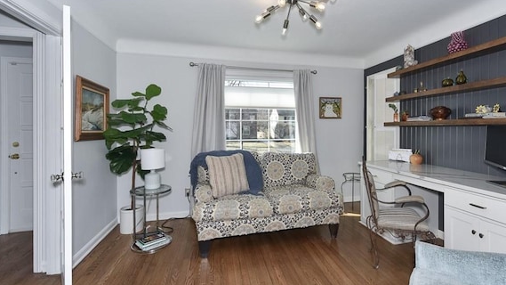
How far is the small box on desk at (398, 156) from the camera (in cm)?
333.4
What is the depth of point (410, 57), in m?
3.162
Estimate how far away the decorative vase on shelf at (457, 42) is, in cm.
255.9
